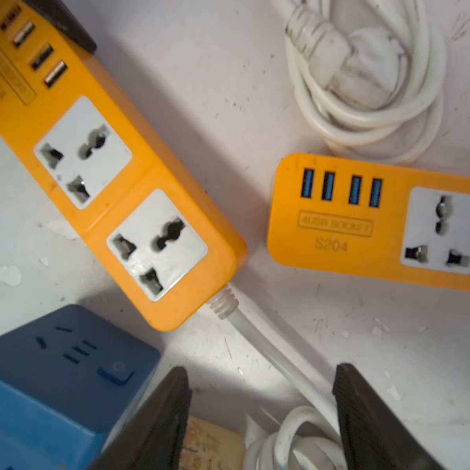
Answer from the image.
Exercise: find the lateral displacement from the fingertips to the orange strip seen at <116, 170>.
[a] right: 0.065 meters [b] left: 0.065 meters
b

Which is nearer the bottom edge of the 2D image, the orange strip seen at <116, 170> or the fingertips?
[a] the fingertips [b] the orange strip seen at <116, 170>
a

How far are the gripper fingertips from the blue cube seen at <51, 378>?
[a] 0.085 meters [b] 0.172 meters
a

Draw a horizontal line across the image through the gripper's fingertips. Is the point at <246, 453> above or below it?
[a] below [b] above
a

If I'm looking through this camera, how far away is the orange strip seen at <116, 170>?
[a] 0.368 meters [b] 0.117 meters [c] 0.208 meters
b

